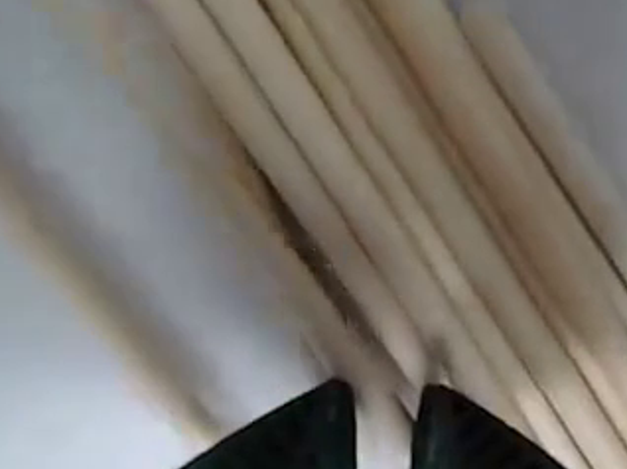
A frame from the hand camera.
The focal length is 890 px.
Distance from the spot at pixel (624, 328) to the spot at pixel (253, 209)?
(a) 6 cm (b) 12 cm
a
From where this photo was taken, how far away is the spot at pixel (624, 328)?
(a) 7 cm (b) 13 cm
b
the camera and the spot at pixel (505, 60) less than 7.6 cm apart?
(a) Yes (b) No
b
